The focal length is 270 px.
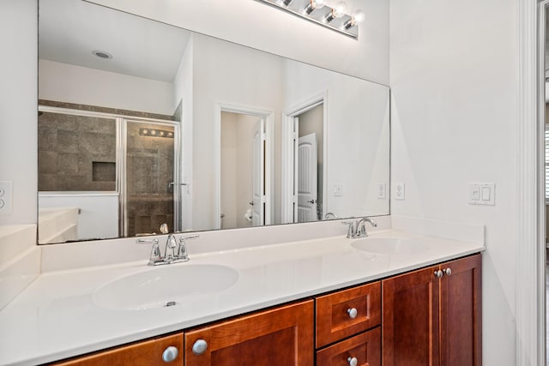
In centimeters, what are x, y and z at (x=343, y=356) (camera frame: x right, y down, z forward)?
(23, 58, 90)

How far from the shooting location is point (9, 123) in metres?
0.92

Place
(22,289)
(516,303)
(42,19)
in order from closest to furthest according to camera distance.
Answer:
(22,289)
(42,19)
(516,303)

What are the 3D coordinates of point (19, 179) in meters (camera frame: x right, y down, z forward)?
(-0.87, -0.01, 0.93)

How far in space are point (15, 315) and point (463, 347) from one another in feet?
5.51

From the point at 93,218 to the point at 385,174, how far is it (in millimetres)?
1666

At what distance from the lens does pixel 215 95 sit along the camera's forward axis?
4.25 ft

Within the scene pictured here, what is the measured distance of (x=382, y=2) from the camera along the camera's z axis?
71.3 inches

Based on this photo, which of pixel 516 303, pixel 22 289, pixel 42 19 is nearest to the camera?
pixel 22 289

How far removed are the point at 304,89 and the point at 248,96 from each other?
364mm

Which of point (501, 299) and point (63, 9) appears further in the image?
point (501, 299)

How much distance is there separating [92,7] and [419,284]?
168 cm

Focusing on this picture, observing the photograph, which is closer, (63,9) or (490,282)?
(63,9)

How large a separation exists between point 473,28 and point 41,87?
197cm

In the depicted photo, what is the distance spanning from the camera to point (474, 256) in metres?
1.31

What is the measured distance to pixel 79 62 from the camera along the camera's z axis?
1031 millimetres

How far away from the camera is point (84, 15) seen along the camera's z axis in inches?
41.1

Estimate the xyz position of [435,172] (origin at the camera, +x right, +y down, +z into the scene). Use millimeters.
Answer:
(928, -59, 1567)

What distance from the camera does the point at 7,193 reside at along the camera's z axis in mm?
907

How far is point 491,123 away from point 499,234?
1.78 feet

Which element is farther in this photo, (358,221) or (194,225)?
(358,221)

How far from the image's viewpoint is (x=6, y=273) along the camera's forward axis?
2.32ft

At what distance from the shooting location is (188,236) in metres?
1.18
